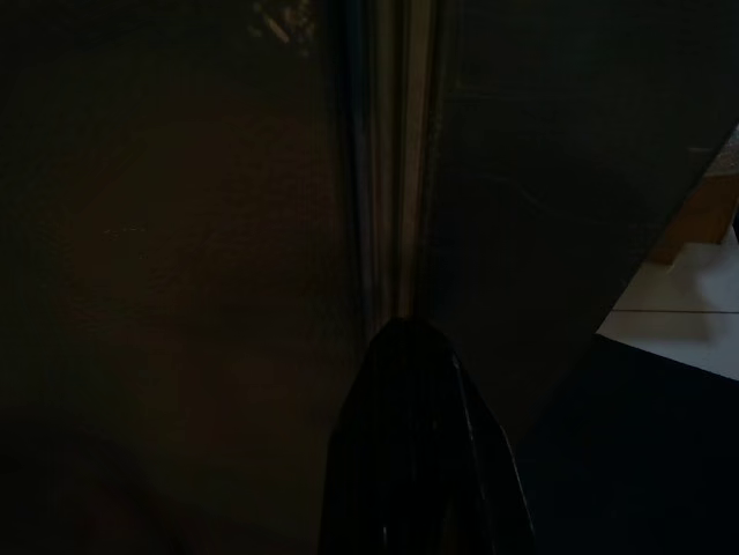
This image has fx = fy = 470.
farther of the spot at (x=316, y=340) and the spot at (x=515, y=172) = the spot at (x=316, y=340)
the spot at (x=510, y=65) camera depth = 3 inches
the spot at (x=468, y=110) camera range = 3 inches
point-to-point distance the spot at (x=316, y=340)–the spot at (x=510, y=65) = 3 inches
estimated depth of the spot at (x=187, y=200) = 4 inches
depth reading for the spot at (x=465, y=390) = 3 inches
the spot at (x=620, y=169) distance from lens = 3 inches
